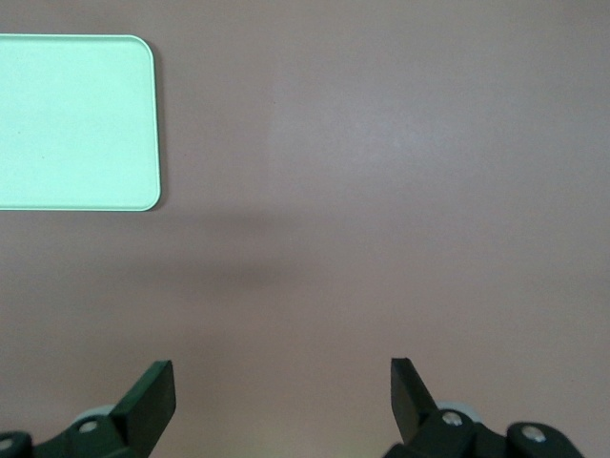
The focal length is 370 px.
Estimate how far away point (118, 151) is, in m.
0.58
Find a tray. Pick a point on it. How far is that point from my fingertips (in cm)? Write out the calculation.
Where the fingertips would meet: pixel (283, 364), depth ≈ 16.4 cm
Tray: pixel (79, 147), depth ≈ 58.0 cm
Ahead = object depth - fingertip depth = 58.0 - 16.4 = 41.6 cm
Right of the fingertips ≈ -35.1 cm
Down from the fingertips ≈ -19.1 cm
Straight-line distance = √(ahead² + right² + down²) = √(41.6² + (-35.1)² + (-19.1)²) = 57.7 cm
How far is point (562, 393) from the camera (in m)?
0.63
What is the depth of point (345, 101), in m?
0.56
